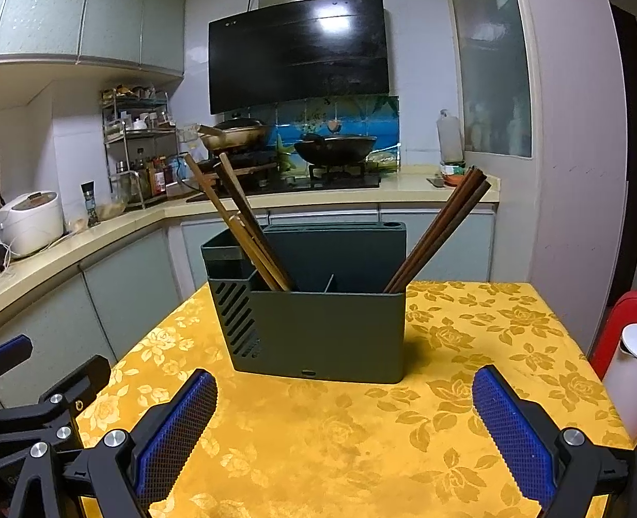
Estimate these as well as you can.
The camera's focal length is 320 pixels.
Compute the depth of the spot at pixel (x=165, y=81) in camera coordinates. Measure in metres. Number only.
1.372

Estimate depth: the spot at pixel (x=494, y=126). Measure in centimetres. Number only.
89.9

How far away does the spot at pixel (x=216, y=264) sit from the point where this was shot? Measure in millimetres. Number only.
326

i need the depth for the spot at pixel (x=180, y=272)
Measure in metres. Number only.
1.201

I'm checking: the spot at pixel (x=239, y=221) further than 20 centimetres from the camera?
Yes.

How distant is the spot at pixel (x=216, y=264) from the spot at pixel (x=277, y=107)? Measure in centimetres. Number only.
134.5

